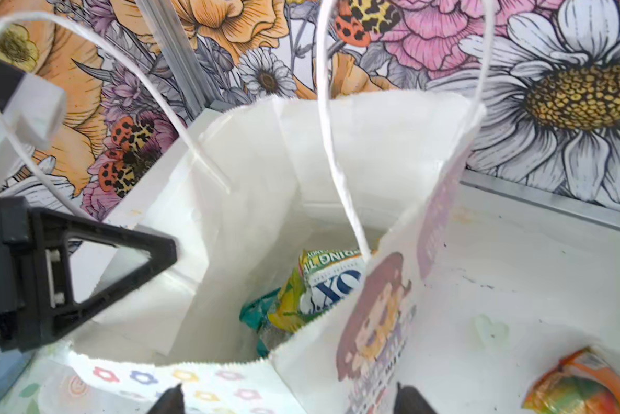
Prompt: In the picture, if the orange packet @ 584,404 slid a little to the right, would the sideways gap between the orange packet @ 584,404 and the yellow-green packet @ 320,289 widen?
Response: yes

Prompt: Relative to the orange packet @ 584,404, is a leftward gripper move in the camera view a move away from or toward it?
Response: away from

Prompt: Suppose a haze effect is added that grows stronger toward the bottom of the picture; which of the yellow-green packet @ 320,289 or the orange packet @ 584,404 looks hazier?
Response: the orange packet

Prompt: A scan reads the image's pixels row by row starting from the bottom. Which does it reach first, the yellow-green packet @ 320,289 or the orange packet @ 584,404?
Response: the orange packet

